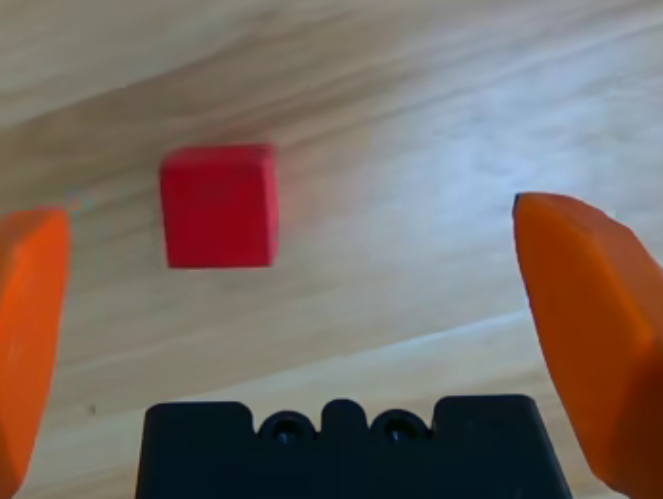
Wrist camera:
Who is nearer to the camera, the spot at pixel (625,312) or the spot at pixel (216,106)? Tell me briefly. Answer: The spot at pixel (625,312), I think.
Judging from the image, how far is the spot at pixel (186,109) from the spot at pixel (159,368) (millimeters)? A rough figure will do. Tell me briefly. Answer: Around 118 mm, point to point.
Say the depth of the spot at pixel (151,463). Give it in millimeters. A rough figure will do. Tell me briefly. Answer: Approximately 74 mm.
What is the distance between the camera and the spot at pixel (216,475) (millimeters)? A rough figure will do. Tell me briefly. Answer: Around 74 mm.
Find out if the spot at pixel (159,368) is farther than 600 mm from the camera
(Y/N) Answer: N
